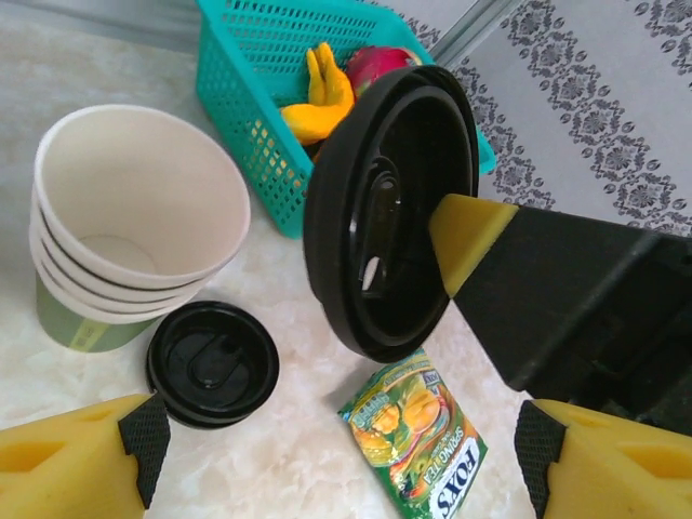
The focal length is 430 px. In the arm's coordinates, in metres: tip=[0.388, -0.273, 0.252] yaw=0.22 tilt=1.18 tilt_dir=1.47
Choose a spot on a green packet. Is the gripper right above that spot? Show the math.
Green packet: pixel (412, 431)
Where the gripper would land: (99, 503)
Gap right in the image: about 0.231 m
Gap up in the image: about 0.068 m
Image right, in the arm's axes = (cos(yaw), sin(yaw)) = (cos(0.22), sin(0.22)) = (0.976, 0.218)
Image up, in the arm's axes = (-sin(yaw), cos(yaw)) = (-0.218, 0.976)
Move = gap right * image right + gap up * image up = 0.231 * (0.976, 0.218) + 0.068 * (-0.218, 0.976) = (0.211, 0.117) m
New position = tip + move = (0.388, -0.273) + (0.211, 0.117) = (0.599, -0.156) m
Distance to move = sqrt(0.211^2 + 0.117^2) = 0.241 m
Lined up (within 0.02 m)? 0.241 >= 0.02, so no
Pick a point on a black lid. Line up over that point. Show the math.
Black lid: pixel (402, 151)
Where the gripper would land: (99, 503)
Gap right in the image: about 0.022 m
Gap up in the image: about 0.097 m
Image right, in the arm's axes = (cos(yaw), sin(yaw)) = (cos(0.22), sin(0.22)) = (0.976, 0.218)
Image up, in the arm's axes = (-sin(yaw), cos(yaw)) = (-0.218, 0.976)
Move = gap right * image right + gap up * image up = 0.022 * (0.976, 0.218) + 0.097 * (-0.218, 0.976) = (0.000, 0.099) m
New position = tip + move = (0.388, -0.273) + (0.000, 0.099) = (0.388, -0.174) m
Distance to move = sqrt(0.000^2 + 0.099^2) = 0.099 m
Lined up to begin with (within 0.02 m)? 0.099 >= 0.02, so no
